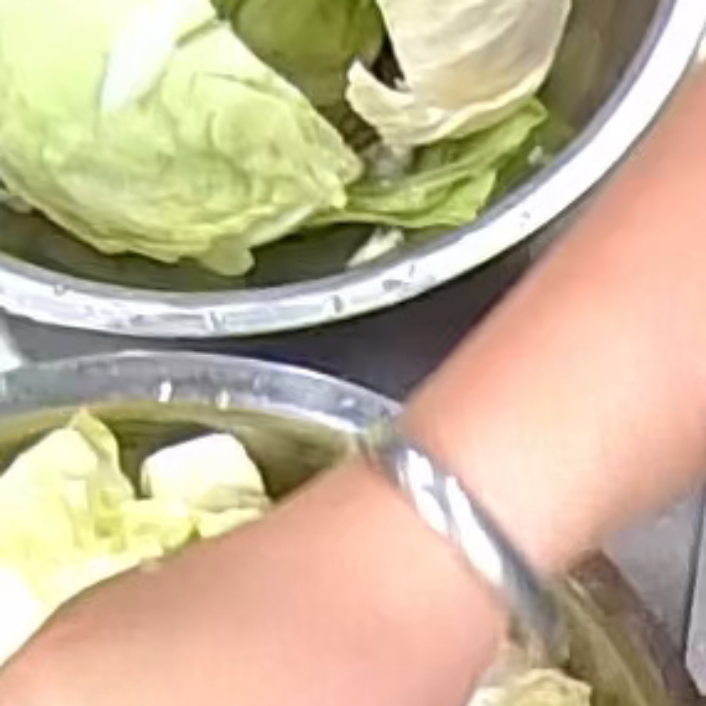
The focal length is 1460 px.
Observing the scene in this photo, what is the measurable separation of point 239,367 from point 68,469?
60mm

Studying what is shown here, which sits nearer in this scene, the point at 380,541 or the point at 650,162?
the point at 380,541

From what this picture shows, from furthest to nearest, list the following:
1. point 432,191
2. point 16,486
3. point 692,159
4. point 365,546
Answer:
1. point 432,191
2. point 16,486
3. point 692,159
4. point 365,546

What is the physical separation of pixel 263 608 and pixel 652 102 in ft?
0.855

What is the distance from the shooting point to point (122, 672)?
0.262 meters

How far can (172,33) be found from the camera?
0.478 meters

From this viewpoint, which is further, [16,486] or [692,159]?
[16,486]

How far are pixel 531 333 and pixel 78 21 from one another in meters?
0.253

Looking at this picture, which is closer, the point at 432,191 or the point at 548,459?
the point at 548,459

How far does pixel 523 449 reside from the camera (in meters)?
0.278

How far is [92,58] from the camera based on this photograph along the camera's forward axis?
48.4cm

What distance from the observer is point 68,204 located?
1.775 feet

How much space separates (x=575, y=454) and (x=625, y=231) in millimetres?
49

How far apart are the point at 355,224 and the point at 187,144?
0.087m

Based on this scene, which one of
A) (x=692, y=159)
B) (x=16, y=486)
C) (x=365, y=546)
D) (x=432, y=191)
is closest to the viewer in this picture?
(x=365, y=546)

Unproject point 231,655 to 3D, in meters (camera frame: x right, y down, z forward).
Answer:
(-0.021, 0.052, 0.257)

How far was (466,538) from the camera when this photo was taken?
273 mm

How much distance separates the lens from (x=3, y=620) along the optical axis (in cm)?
40.8

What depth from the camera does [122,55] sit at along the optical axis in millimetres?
481

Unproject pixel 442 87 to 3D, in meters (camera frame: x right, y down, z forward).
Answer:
(0.032, -0.096, 0.526)

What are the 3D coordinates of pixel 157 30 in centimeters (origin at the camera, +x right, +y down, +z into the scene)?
(-6.3, -10.5, 47.8)

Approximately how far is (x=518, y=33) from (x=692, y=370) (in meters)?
0.259

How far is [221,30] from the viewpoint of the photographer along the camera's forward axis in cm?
47.2
